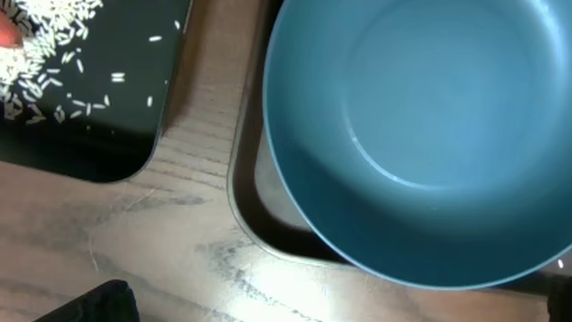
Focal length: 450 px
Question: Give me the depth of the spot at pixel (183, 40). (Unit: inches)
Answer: 9.9 in

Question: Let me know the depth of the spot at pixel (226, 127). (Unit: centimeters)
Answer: 26.5 cm

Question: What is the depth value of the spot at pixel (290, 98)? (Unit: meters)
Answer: 0.230 m

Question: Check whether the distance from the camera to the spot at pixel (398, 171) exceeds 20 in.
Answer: No

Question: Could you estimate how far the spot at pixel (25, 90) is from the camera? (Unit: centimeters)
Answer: 25.8 cm

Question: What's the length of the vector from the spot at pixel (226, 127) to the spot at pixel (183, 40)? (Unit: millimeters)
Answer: 53 mm

